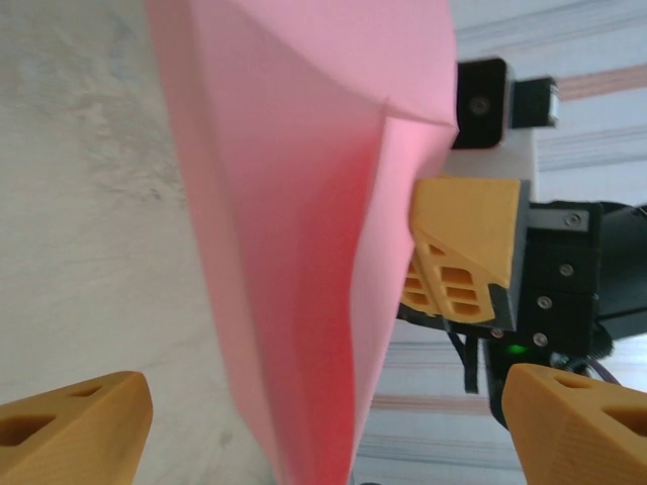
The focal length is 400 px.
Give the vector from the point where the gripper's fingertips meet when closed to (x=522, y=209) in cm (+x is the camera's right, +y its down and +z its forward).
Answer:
(6.3, -4.4, 2.9)

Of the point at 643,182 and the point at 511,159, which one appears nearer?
the point at 511,159

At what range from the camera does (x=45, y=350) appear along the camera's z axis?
235 millimetres

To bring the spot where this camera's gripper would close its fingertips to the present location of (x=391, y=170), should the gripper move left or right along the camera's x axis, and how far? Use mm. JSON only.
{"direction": "right", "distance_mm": 18}

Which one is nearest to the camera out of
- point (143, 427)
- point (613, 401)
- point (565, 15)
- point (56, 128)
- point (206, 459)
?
point (613, 401)

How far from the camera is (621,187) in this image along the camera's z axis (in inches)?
22.90

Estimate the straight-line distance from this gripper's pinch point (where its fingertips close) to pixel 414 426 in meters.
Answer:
0.755

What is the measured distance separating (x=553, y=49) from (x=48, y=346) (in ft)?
2.335

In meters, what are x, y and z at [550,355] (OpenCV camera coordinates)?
(0.094, 0.047, 0.160)

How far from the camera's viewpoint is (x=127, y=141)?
12.12 inches

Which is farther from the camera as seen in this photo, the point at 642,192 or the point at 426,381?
the point at 426,381

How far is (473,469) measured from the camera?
73.1 centimetres

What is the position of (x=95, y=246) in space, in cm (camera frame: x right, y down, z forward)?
(-15.7, 0.4, 27.4)

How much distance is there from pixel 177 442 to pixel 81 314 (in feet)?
0.489

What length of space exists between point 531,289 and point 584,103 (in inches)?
22.28

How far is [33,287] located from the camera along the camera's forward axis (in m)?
0.231

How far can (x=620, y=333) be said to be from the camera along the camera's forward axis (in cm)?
22.8

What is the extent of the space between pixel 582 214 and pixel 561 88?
53.7 cm

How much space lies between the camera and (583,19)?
0.565 metres

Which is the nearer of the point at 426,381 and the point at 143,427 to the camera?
the point at 143,427

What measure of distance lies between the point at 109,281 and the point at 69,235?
0.044 meters

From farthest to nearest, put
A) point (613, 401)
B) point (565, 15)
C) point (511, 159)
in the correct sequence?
point (565, 15) → point (511, 159) → point (613, 401)

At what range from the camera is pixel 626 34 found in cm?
55.3

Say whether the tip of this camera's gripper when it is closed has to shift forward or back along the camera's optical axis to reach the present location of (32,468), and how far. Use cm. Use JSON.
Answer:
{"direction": "back", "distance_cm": 3.5}

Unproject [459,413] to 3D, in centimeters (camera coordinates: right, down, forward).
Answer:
(25.8, 32.0, 72.0)

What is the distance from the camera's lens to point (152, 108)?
1.104 feet

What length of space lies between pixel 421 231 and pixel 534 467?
6.2 centimetres
